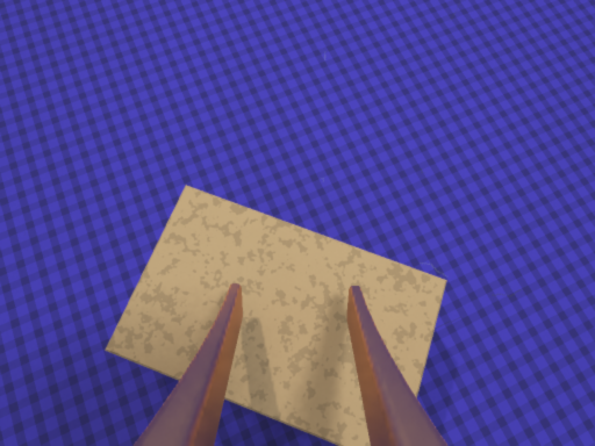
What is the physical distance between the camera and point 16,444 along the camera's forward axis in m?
0.16

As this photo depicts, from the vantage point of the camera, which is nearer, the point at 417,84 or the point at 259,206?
the point at 259,206

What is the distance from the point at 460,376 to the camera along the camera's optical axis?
0.17m

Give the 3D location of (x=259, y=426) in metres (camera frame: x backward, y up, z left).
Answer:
(-0.165, -0.094, 0.017)

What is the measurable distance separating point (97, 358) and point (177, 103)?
0.14 metres

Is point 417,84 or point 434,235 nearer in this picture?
point 434,235

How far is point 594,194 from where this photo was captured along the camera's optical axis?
0.20 metres

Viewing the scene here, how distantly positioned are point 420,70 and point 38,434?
276 mm

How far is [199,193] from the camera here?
5.66 inches

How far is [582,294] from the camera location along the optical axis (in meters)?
0.18

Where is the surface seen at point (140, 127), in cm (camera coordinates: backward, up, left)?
(-20.4, 5.5, 9.0)

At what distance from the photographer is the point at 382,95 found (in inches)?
8.38

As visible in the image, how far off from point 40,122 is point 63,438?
16.5cm

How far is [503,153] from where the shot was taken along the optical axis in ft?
0.67

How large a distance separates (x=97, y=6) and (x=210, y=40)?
77 mm

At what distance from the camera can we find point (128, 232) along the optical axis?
18.7 cm

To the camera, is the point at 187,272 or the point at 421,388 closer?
the point at 187,272
